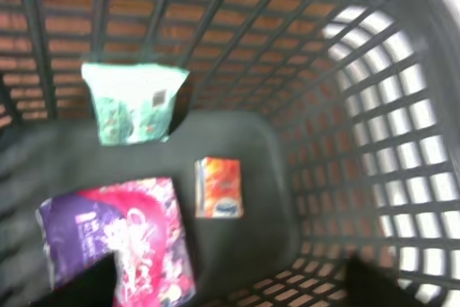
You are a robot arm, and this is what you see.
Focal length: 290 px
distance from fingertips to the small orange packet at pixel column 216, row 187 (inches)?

10.3

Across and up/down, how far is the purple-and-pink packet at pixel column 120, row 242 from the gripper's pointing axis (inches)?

left by 3.9 / down by 4.3

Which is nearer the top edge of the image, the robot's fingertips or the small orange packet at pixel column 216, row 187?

the small orange packet at pixel column 216, row 187

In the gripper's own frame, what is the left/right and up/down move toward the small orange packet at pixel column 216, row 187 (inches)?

left by 0.6 / down by 4.4

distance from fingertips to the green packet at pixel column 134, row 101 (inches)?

8.0

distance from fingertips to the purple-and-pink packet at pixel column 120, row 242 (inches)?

7.8

